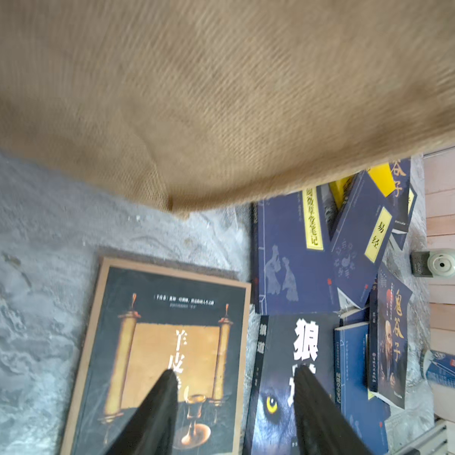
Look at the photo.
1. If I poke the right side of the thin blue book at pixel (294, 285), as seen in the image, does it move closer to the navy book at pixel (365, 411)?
no
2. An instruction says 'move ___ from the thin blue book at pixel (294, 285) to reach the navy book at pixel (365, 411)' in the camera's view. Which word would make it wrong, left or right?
left
